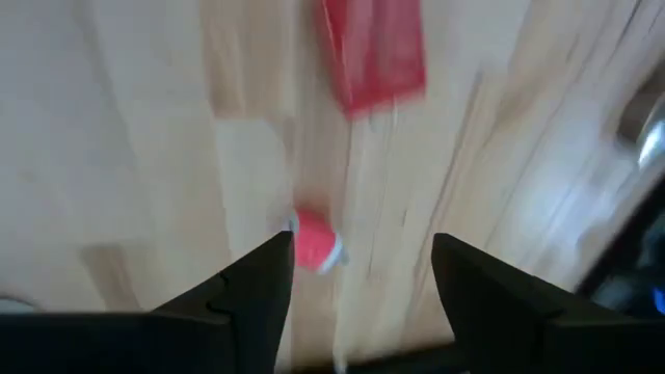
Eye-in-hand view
(1) What's the camera depth reading for the spot at (29, 255)?
a) 28.0 in
b) 7.7 in
c) 14.7 in
Solution: b
(2) Judge whether the spot at (348, 113) lies more than 4 in away from the camera.
a) Yes
b) No
Solution: a
(3) Can you estimate how far the spot at (348, 113) is from the spot at (222, 291)?
a) 2.8 in
b) 13.3 in
c) 4.8 in
d) 7.9 in
Solution: c
(4) which one is more distant the spot at (564, 49) or the spot at (222, 291)
a) the spot at (222, 291)
b) the spot at (564, 49)
Solution: b
(5) Less than 10 in from the camera: is that where the spot at (65, 128) is?
a) Yes
b) No
Solution: a
(6) depth from camera for the spot at (228, 199)
a) 17.3 in
b) 8.3 in
c) 4.0 in
Solution: b
